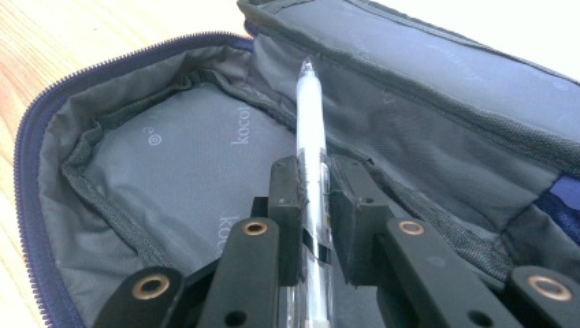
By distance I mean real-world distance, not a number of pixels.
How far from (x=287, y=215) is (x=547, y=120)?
0.11m

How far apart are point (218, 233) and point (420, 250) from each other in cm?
9.0

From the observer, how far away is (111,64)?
0.14 meters

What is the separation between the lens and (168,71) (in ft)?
0.52

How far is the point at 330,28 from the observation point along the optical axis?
0.16 meters

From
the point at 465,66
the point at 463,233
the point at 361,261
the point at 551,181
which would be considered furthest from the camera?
the point at 465,66

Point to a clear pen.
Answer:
(311, 123)

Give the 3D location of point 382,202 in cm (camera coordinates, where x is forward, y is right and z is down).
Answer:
(7.3, 2.3, 1.0)

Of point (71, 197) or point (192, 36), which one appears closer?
point (71, 197)

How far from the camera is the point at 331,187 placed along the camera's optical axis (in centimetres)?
9.0

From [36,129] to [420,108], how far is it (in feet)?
0.52

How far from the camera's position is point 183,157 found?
14.9 centimetres

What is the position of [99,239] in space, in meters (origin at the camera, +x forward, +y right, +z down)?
(0.117, -0.076, 0.030)

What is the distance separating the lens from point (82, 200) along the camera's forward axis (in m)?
0.12

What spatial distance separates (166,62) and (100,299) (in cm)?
11.4

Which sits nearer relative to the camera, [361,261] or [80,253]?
[361,261]

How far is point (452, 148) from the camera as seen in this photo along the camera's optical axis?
4.84 inches

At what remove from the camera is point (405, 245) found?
0.06 m
